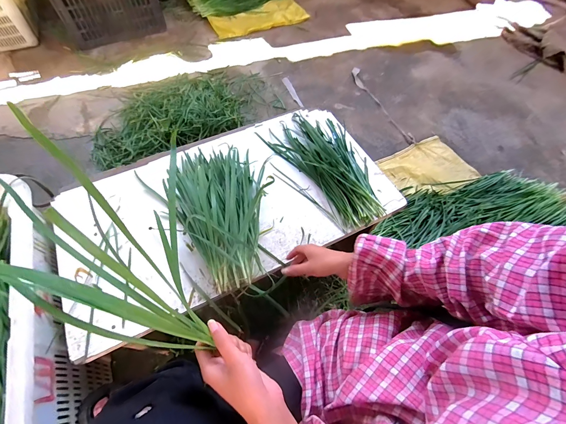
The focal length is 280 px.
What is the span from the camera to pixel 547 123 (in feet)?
3.73

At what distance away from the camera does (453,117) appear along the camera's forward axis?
3.719 feet

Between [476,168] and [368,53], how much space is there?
28.81 inches

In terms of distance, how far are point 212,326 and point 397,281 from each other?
23.5 cm

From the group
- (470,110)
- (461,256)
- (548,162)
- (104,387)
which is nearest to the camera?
(461,256)

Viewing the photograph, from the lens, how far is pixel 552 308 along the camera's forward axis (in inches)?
8.85

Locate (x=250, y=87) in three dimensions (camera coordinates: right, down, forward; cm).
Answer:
(-14.2, -54.8, 121.6)

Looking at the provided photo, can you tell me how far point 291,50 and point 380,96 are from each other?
0.48 m

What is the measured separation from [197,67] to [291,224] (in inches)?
41.60

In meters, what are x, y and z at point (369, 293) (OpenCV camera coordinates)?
(0.127, 0.120, 0.406)

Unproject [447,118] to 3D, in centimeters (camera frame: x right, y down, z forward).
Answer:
(67.3, -38.3, 113.3)

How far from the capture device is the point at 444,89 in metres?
1.22

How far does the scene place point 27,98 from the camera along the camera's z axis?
111.3 centimetres

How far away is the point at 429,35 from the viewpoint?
4.798ft

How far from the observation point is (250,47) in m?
1.35

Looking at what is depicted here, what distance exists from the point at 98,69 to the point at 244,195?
1.16 metres

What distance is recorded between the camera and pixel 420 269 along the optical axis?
340mm

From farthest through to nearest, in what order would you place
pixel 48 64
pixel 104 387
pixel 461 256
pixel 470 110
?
1. pixel 48 64
2. pixel 470 110
3. pixel 104 387
4. pixel 461 256

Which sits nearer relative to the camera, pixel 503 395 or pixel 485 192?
pixel 503 395

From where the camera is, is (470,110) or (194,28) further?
(194,28)

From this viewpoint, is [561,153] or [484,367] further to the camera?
[561,153]

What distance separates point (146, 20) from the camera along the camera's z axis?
4.365 ft

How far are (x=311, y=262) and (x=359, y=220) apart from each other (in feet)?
0.68
